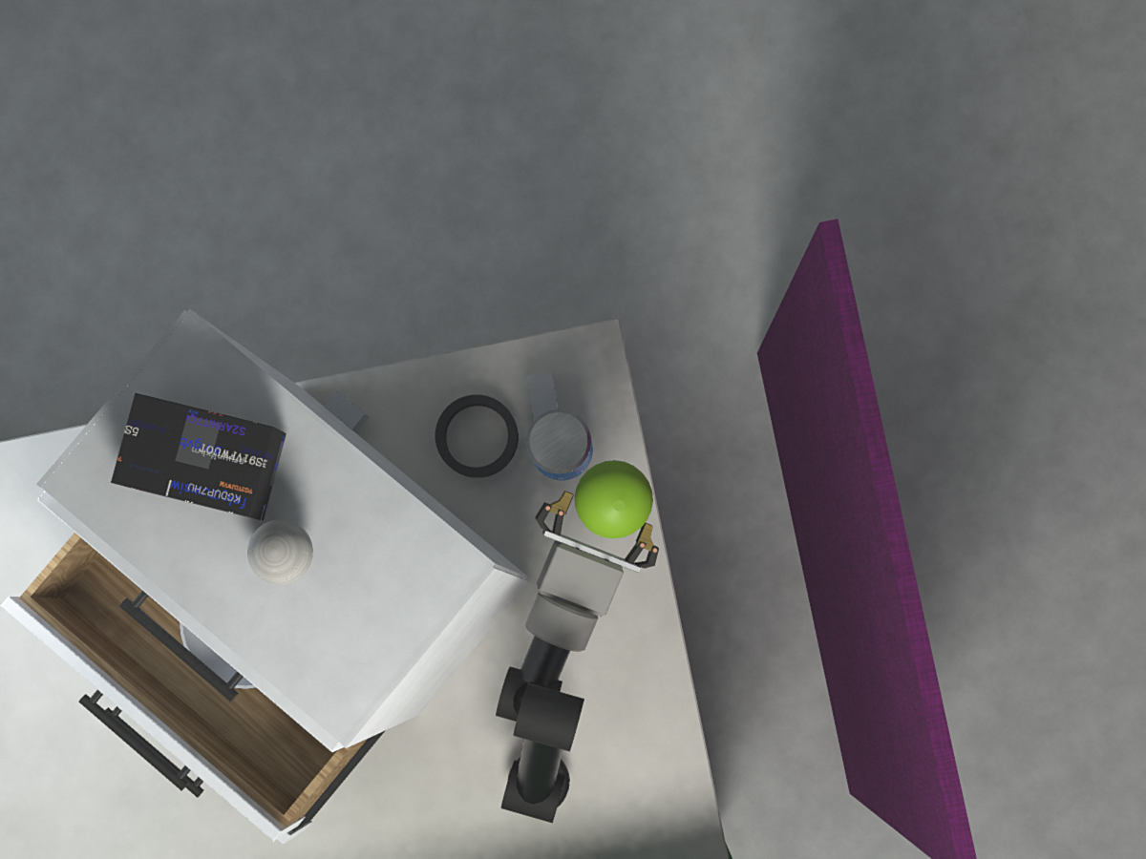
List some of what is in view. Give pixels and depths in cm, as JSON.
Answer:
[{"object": "can", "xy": [560, 445], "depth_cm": 208.4}, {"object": "ball", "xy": [280, 552], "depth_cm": 157.1}]

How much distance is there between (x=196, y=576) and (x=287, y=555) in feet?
0.354

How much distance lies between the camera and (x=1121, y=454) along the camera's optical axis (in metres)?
2.828

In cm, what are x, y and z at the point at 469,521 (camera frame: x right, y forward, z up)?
(-12.4, 218.9, -11.0)

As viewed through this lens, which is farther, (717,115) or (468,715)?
(717,115)

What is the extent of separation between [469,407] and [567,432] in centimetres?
16.9

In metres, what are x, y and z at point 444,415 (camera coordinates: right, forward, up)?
(-0.153, 2.179, 0.016)

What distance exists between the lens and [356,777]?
2.162m

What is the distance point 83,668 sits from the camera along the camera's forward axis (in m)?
1.768

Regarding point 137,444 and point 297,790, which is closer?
point 137,444

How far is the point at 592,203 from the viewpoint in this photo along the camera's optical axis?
9.498ft

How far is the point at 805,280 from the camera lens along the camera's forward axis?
2119mm

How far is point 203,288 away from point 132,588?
1.076m

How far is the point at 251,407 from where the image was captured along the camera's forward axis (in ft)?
5.385

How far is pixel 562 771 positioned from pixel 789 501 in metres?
0.830

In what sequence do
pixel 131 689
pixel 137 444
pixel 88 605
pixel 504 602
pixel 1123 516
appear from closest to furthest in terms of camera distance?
pixel 137 444 < pixel 131 689 < pixel 88 605 < pixel 504 602 < pixel 1123 516

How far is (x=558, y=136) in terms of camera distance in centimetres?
290.8

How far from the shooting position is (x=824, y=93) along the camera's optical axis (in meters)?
2.902
